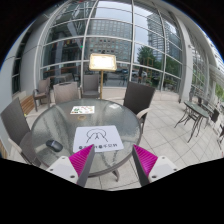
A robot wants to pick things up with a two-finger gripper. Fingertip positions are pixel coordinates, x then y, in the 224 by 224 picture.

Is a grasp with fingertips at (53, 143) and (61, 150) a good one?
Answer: No

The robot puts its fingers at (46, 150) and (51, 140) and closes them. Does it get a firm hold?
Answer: Yes

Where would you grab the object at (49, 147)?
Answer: [[56, 152], [58, 141]]

